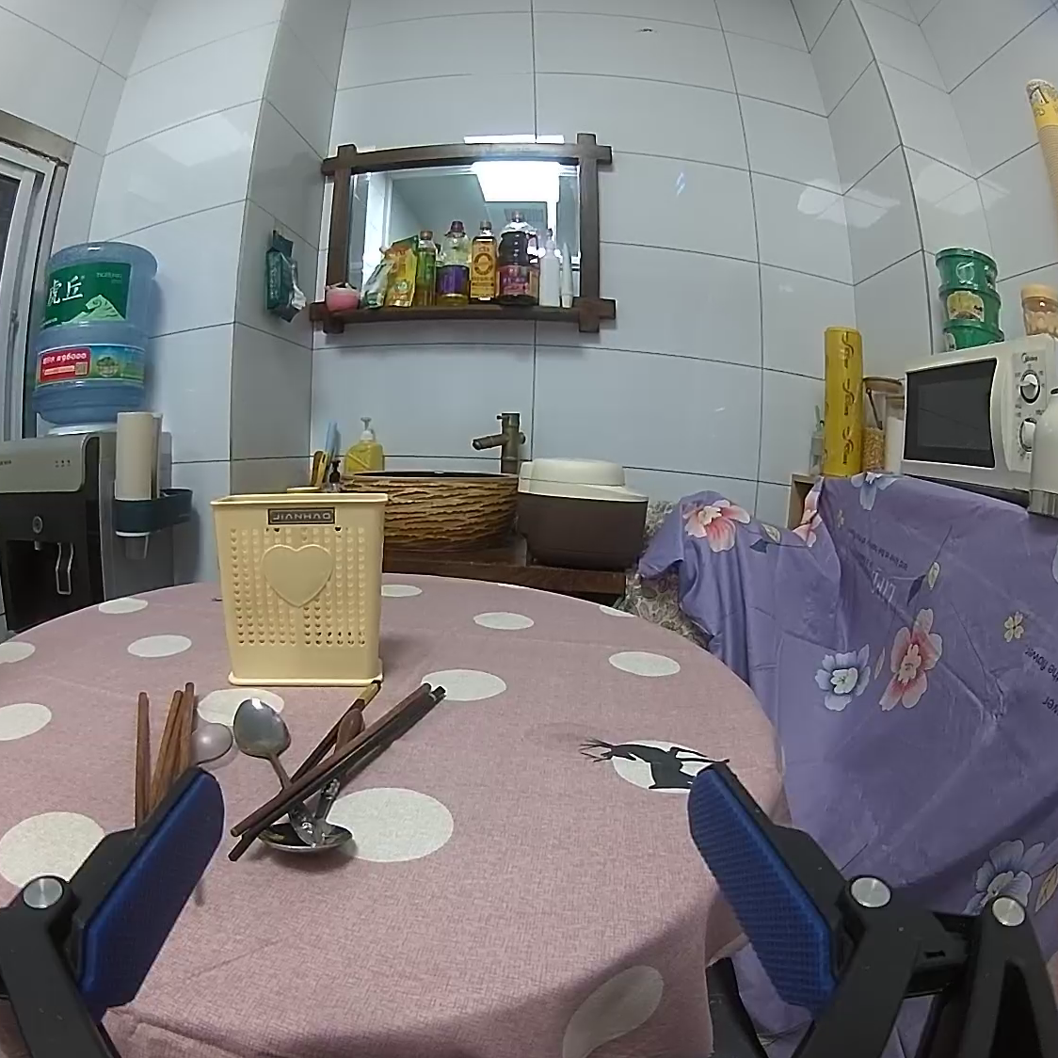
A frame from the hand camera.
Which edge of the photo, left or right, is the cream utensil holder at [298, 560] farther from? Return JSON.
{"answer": "right"}
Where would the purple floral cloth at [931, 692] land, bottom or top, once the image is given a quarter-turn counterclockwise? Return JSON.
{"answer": "top"}
